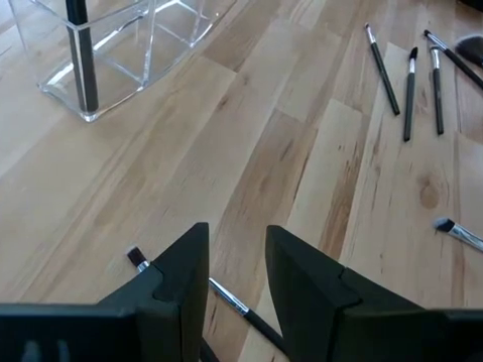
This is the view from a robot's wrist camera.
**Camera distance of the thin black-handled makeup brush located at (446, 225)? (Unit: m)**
0.261 metres

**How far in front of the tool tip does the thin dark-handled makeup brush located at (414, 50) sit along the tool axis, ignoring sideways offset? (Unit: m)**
0.322 metres

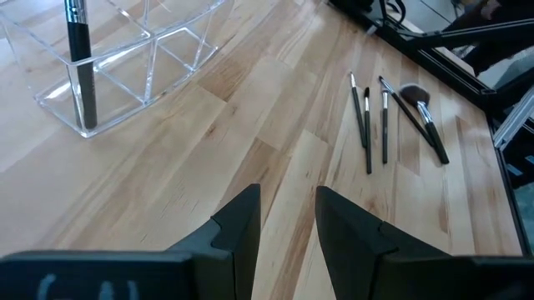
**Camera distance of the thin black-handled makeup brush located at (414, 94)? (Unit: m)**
0.451 metres

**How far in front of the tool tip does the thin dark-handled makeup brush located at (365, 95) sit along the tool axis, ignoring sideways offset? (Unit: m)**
0.316 metres

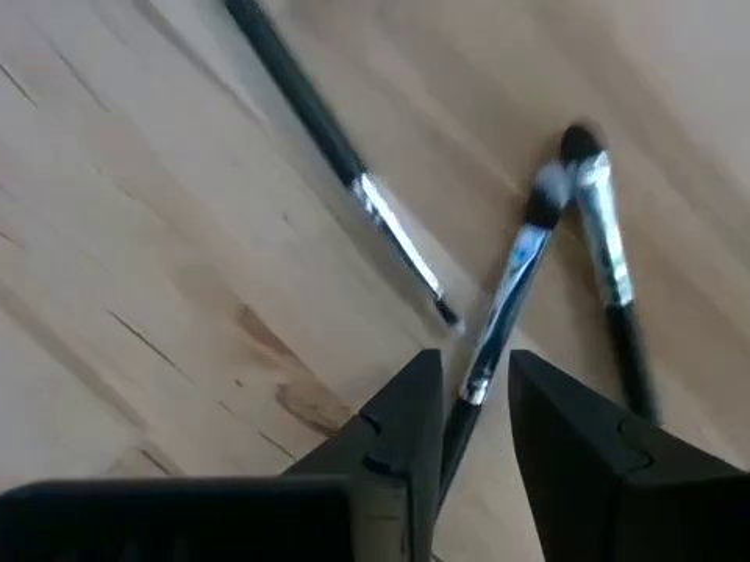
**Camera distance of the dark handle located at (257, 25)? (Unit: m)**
0.106 metres

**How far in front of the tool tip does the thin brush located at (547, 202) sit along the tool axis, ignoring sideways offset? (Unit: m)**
0.010 metres

